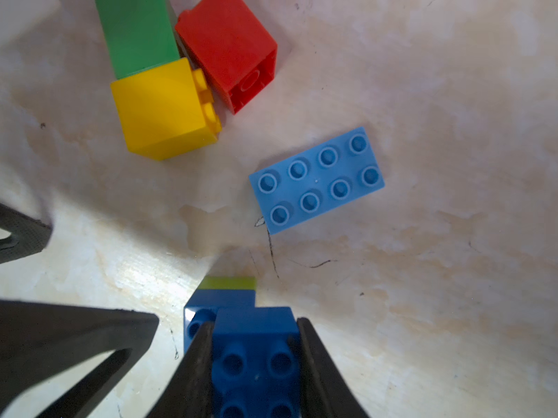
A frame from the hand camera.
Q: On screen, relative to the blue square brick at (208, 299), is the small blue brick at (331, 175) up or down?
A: up
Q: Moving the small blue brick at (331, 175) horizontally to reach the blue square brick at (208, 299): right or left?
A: left
